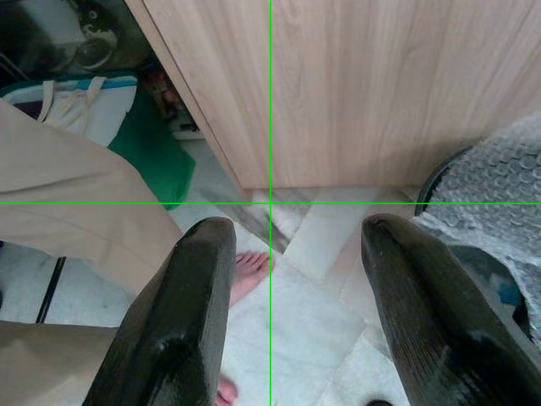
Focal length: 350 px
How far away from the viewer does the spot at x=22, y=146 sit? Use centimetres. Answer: 29 centimeters
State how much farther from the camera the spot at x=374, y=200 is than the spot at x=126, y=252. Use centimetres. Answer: 40 centimeters
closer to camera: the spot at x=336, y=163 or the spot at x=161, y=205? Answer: The spot at x=161, y=205
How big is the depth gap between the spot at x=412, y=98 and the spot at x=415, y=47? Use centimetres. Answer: 8 centimeters
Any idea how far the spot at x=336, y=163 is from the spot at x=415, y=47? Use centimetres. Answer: 28 centimeters
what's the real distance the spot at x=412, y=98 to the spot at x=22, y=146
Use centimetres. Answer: 47 centimeters
